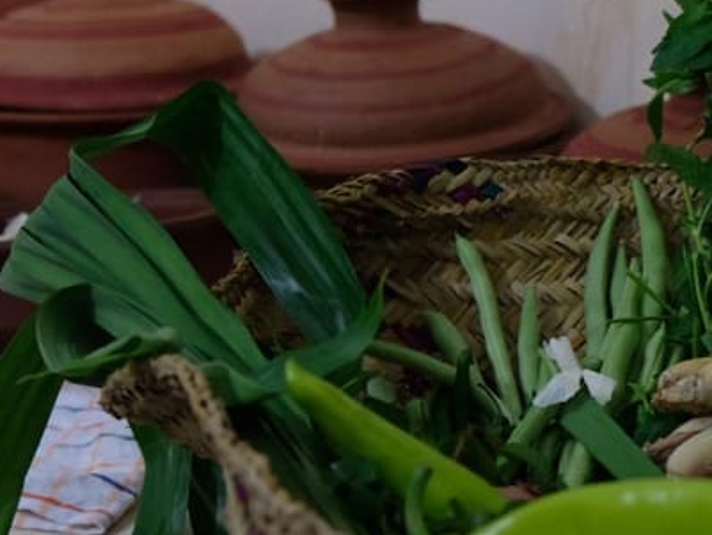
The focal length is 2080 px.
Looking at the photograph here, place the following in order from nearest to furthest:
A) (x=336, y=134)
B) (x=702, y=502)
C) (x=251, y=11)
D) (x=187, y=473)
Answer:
(x=702, y=502) < (x=187, y=473) < (x=336, y=134) < (x=251, y=11)

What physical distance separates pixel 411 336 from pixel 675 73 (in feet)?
0.70

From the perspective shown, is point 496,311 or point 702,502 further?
point 496,311

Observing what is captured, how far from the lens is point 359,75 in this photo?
146cm

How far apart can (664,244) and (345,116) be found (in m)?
0.38

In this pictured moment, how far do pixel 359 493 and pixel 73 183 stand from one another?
26 cm

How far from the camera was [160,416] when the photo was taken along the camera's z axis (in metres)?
0.93

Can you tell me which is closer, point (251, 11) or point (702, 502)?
point (702, 502)

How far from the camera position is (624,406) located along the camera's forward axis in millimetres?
1047

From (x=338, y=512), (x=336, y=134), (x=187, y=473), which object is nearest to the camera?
(x=338, y=512)

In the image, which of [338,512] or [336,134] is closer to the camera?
[338,512]

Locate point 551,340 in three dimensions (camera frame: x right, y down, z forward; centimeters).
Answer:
(10, 4, 110)

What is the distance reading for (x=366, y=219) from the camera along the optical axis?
3.76 ft

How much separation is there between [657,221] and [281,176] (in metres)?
0.21

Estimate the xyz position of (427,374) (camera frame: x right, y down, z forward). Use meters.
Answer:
(0.04, 0.06, 1.09)

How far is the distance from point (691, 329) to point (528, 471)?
108 millimetres

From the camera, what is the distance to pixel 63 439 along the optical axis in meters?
1.27

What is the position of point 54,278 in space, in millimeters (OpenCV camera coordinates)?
(-146, 5, 1024)

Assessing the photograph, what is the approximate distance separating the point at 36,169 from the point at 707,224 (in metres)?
0.75

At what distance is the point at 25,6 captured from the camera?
1.83m

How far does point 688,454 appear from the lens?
0.93 m

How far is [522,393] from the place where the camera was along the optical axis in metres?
1.08

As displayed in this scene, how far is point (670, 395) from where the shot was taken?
0.95 meters
